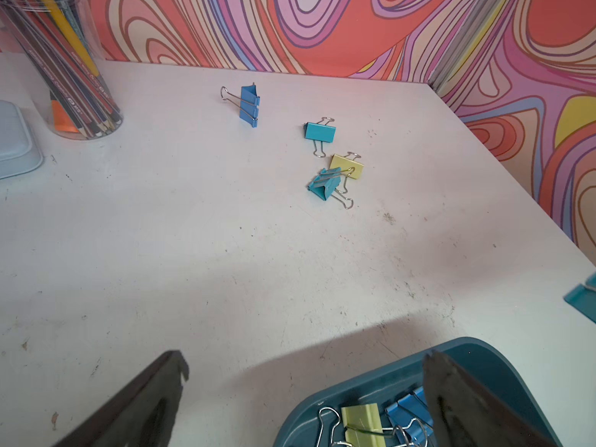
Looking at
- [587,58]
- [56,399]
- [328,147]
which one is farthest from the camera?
[587,58]

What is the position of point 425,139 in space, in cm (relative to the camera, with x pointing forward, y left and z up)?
(54.7, -27.4, 16.9)

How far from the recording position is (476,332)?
326 millimetres

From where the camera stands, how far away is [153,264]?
271mm

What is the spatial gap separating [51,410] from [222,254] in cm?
17.2

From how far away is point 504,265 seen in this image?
1.319ft

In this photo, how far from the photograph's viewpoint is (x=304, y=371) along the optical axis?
0.830ft

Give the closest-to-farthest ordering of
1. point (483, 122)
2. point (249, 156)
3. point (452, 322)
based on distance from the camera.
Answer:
point (452, 322) → point (249, 156) → point (483, 122)

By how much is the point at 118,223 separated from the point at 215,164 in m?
0.138

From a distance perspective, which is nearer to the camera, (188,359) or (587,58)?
(188,359)

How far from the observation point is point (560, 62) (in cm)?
51.6

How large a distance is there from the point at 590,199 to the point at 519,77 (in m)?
0.289

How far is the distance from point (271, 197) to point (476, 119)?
0.649 m

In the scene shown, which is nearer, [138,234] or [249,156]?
[138,234]

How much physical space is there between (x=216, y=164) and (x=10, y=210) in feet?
0.703

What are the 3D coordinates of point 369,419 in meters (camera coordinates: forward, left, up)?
(0.218, -0.061, -0.155)

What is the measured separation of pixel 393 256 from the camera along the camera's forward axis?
1.167 ft

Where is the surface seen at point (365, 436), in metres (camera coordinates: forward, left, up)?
(0.216, -0.057, -0.167)

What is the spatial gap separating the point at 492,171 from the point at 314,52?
46.0 cm

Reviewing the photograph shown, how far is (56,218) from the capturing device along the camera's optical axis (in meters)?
0.271

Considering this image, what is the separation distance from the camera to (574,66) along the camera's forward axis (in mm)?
499

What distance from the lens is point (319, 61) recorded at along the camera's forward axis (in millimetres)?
592

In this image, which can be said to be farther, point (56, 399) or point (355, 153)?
point (355, 153)
